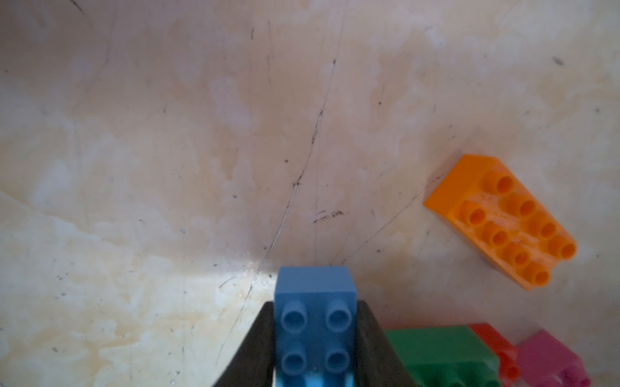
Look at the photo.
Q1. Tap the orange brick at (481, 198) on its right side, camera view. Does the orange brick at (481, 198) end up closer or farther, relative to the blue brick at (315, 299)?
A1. Closer

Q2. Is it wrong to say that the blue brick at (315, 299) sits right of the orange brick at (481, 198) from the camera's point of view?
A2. Yes

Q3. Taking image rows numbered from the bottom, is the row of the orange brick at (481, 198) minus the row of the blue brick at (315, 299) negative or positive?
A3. Positive

